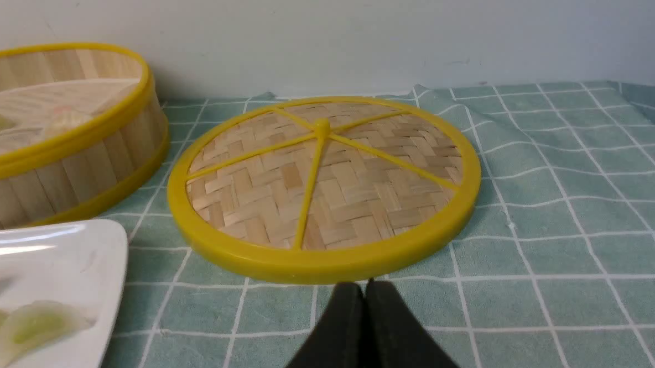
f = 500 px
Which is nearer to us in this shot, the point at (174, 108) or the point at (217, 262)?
point at (217, 262)

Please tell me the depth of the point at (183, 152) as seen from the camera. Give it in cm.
49.0

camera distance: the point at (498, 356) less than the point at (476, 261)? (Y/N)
Y

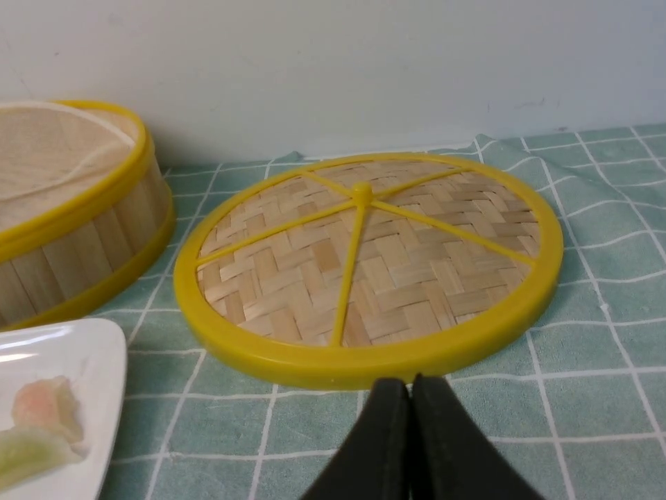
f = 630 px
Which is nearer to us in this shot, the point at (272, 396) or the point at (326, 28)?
point at (272, 396)

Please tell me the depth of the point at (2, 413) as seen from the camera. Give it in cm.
35.2

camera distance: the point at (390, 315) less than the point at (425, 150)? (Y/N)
Y

